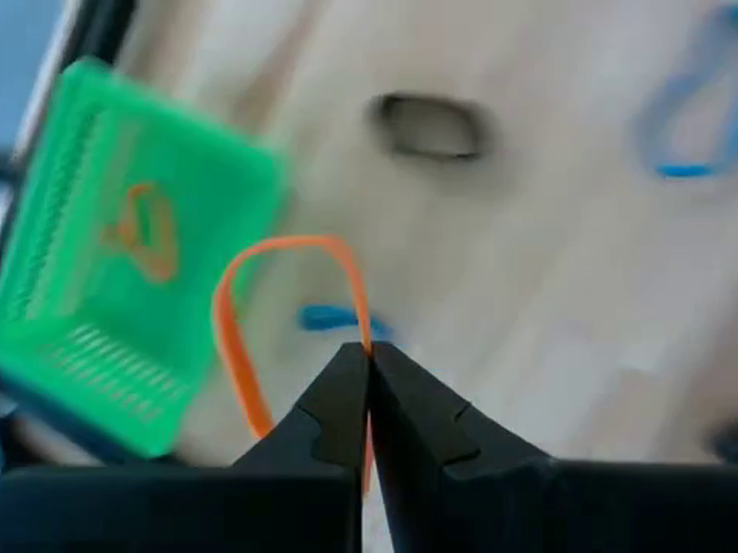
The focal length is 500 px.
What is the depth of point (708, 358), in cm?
22.2
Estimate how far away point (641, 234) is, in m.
0.22
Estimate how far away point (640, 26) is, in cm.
21.4
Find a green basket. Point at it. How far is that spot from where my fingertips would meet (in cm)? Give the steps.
Where the fingertips would meet: at (370, 367), depth ≈ 11.0 cm
Green basket: at (97, 331), depth ≈ 29.4 cm
Forward = object depth − fingertip depth = 29.4 − 11.0 = 18.4 cm
Right of the fingertips ≈ -14.4 cm
Down from the fingertips ≈ 1.1 cm
Distance = √(forward² + right² + down²) = √(18.4² + (-14.4)² + 1.1²) = 23.4 cm
